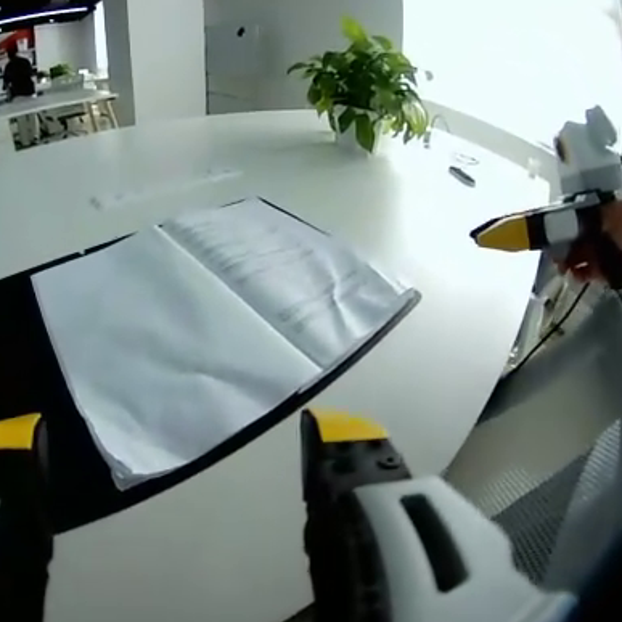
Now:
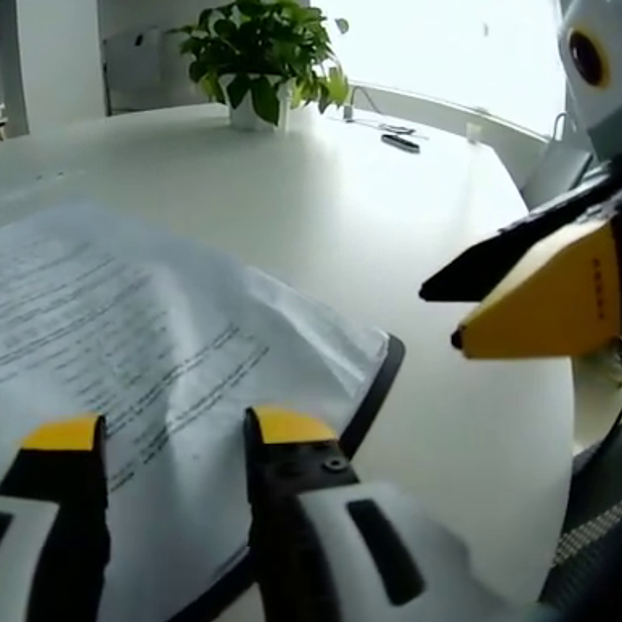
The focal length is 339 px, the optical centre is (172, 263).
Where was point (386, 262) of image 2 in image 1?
[424, 259]
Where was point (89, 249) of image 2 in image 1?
[279, 229]
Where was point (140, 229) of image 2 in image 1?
[301, 222]
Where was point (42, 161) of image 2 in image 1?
[201, 155]
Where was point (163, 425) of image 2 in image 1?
[334, 299]
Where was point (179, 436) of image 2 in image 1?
[340, 303]
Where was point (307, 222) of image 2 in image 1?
[386, 231]
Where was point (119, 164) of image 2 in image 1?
[266, 170]
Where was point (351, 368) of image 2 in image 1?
[398, 293]
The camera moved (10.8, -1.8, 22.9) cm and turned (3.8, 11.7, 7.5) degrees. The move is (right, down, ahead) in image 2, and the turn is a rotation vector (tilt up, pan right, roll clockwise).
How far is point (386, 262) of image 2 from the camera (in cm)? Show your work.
Same point in image 1: (424, 259)
Lens distortion: too large to triangulate
Estimated depth ≈ 22.3 cm
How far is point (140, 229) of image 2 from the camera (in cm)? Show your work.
Same point in image 1: (301, 222)
Lens distortion: too large to triangulate
Estimated depth ≈ 26.9 cm
